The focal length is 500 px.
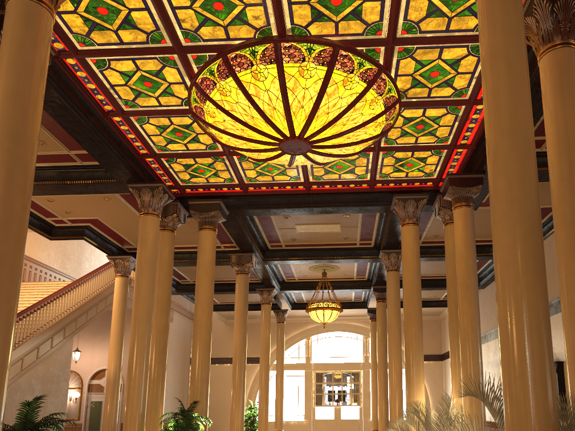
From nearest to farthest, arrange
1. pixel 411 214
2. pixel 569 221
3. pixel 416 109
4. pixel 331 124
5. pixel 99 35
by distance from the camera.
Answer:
1. pixel 569 221
2. pixel 99 35
3. pixel 331 124
4. pixel 416 109
5. pixel 411 214

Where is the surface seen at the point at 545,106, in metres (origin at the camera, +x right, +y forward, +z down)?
(2.47, 4.85, -1.05)

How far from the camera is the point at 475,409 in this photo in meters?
7.28

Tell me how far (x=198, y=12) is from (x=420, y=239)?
8.70 metres

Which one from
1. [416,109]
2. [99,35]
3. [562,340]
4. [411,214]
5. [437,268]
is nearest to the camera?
[99,35]

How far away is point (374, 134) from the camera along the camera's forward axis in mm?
7527

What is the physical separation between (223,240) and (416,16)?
8445 mm

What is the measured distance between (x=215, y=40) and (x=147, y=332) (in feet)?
15.6

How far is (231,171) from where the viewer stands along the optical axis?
9.40 meters

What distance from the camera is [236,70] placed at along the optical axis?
21.1 feet

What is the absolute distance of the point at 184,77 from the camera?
6.95 m

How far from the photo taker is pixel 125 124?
804 cm

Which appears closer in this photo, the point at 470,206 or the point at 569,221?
the point at 569,221

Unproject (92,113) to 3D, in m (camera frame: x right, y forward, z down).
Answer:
(-2.76, 7.60, -1.39)

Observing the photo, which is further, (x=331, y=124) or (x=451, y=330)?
(x=451, y=330)

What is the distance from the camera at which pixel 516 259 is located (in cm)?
337

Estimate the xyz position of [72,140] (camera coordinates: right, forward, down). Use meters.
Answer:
(-3.44, 8.57, -1.15)

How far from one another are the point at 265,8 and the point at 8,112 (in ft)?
9.35

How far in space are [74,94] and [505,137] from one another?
224 inches

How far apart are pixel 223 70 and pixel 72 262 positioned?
18.1 m

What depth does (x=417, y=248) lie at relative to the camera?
30.3 ft

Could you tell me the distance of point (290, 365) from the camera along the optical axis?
24.1 m

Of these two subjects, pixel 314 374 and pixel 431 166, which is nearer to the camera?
pixel 431 166
